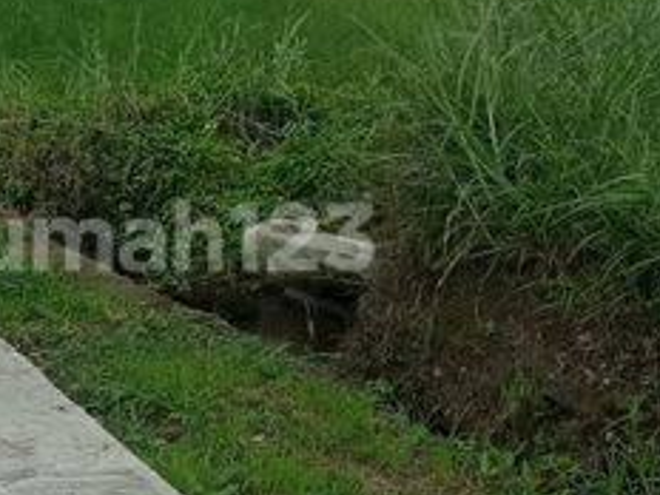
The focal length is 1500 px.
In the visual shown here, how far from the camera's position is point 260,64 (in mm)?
6398

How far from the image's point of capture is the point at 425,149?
443cm

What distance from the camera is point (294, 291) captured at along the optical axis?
5005 mm

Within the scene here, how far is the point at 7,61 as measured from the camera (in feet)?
22.4

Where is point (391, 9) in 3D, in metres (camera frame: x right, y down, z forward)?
(0.34, -1.36, 8.71)

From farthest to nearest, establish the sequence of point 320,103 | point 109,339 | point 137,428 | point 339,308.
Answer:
point 320,103, point 339,308, point 109,339, point 137,428

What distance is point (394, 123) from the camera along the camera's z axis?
4645 mm

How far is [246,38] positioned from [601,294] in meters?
3.93

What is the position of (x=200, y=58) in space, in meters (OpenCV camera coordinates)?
(-0.55, -0.80, 6.31)

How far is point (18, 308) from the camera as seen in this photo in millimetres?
4197

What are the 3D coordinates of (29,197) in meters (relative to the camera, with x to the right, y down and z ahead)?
(-1.13, -0.19, 5.56)

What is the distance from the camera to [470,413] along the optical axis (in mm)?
4060

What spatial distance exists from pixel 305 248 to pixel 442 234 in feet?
2.09

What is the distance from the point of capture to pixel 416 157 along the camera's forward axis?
14.7 ft

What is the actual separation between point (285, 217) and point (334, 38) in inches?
125

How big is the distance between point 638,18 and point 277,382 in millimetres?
1608

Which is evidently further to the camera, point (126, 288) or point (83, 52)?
point (83, 52)

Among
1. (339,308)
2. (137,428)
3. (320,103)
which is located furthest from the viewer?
(320,103)

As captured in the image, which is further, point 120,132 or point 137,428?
point 120,132

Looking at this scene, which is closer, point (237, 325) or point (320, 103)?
point (237, 325)

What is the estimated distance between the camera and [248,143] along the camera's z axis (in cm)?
579

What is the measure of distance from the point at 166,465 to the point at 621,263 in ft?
4.59

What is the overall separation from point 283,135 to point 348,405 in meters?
2.25
